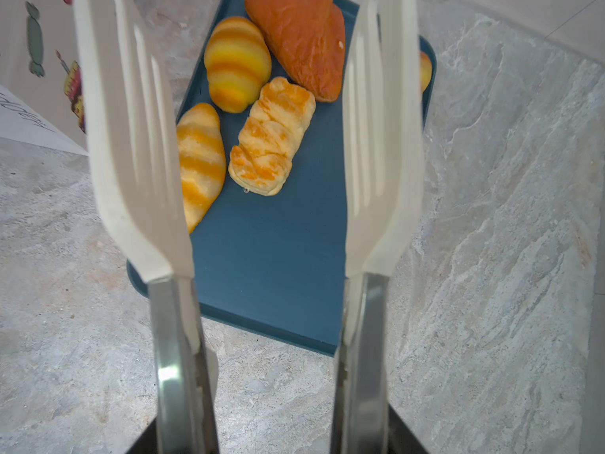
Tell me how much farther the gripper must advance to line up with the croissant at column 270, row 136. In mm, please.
213 mm
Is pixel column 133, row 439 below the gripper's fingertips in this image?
yes
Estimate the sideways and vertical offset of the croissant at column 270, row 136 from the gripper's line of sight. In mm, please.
right by 2 mm / up by 51 mm
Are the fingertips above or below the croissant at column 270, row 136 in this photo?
below
